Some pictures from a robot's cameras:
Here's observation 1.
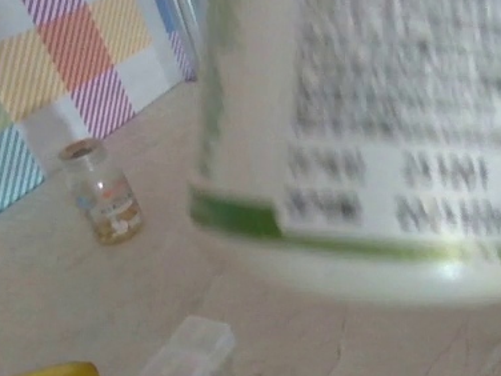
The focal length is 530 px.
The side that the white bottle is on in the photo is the right.
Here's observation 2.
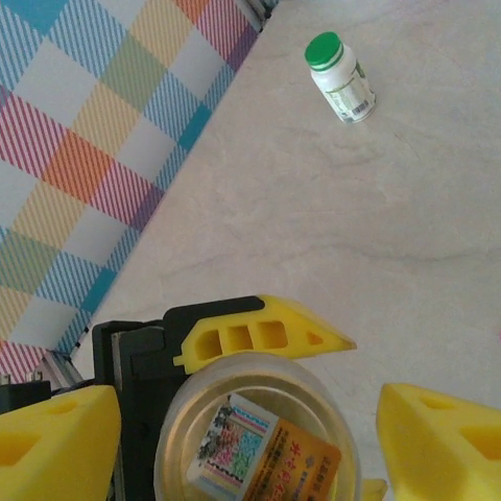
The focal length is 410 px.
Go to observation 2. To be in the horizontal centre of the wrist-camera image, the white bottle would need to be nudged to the left.
